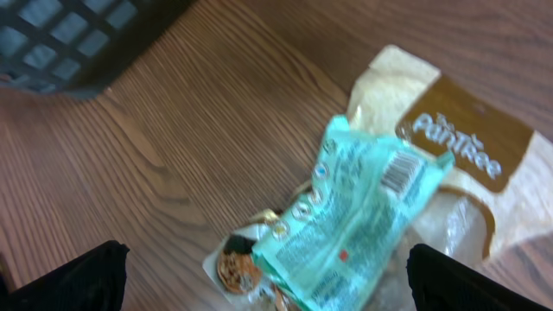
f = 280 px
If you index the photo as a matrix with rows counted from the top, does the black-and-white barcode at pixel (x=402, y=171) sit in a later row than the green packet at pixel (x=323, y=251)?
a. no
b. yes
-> a
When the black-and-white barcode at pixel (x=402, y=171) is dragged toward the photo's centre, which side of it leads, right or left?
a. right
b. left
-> b
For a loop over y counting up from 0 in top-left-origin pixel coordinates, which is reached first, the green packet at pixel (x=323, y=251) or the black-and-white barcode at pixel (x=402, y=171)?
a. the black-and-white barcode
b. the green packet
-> a
